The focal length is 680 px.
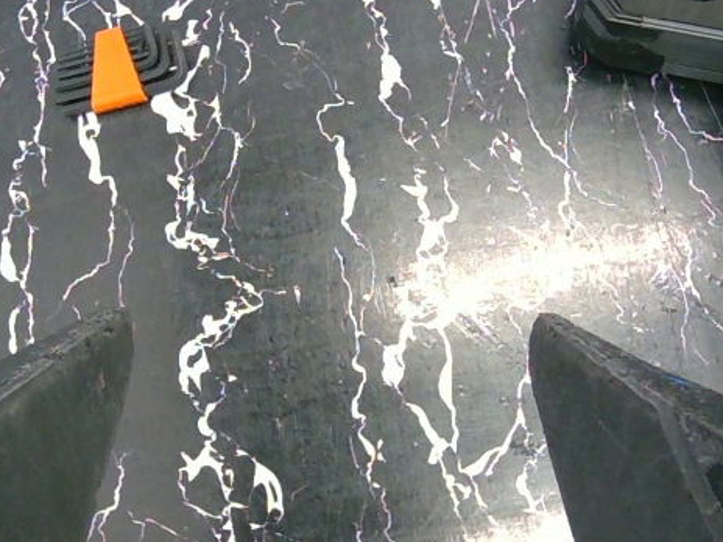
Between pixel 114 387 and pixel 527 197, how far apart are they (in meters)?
0.272

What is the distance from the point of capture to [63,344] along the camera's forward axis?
117mm

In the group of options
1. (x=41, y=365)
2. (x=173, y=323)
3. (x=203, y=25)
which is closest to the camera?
(x=41, y=365)

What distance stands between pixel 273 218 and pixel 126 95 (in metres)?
0.114

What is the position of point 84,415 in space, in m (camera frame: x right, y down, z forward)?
(-0.051, 0.026, 0.122)

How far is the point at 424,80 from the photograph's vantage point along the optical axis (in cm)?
37.9

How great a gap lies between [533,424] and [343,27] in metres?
0.244

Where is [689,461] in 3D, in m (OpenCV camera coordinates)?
(0.041, 0.024, 0.085)

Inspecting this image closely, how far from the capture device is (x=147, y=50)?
1.269ft

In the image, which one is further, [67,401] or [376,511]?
[376,511]

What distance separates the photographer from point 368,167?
1.222 feet

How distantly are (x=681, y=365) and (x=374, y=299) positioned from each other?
0.516 ft

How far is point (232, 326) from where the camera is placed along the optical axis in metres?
0.361

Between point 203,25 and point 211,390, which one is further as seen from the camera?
point 203,25

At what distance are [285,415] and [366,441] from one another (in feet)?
0.144

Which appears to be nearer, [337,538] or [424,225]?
[337,538]

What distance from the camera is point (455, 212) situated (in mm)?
364

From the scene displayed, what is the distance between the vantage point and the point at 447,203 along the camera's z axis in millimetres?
366

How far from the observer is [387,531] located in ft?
1.109

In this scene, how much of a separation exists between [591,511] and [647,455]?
0.087ft

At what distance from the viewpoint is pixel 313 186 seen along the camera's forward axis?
0.372 meters

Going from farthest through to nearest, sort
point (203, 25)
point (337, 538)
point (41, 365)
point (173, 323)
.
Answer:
point (203, 25) → point (173, 323) → point (337, 538) → point (41, 365)

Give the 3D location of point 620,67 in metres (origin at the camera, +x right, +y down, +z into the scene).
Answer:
(0.143, -0.113, 0.373)
